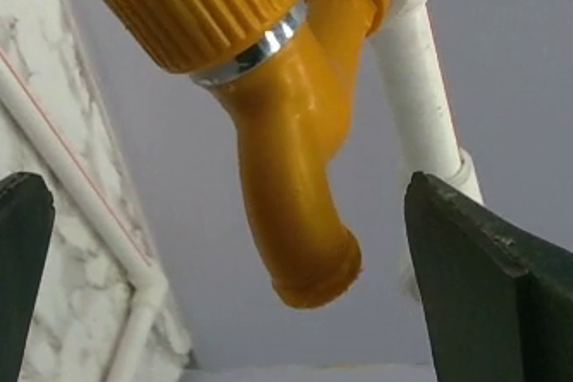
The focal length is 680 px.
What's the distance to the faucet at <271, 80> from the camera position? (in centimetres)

13.6

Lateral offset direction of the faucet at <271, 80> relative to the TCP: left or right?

right

